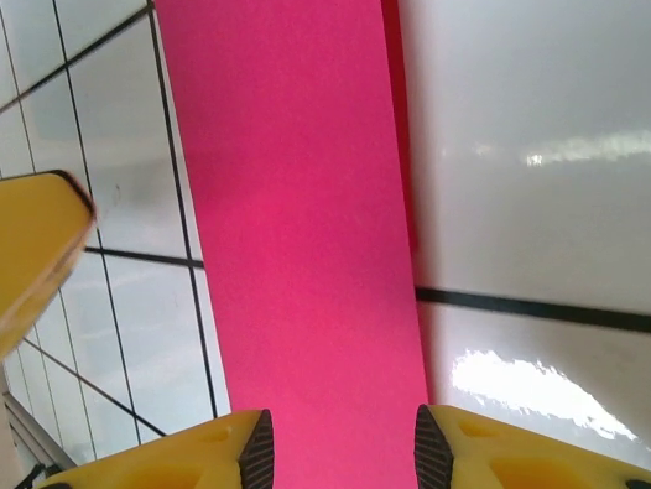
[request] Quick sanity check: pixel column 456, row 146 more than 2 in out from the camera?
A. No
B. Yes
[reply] B. Yes
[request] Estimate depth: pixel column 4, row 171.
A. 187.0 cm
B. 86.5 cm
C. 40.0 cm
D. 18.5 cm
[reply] C. 40.0 cm
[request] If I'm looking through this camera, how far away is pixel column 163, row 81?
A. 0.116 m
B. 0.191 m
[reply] B. 0.191 m
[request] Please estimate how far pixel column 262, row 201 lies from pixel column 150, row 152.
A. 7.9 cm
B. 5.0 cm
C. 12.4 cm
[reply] A. 7.9 cm
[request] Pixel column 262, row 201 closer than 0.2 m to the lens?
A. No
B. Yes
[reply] B. Yes
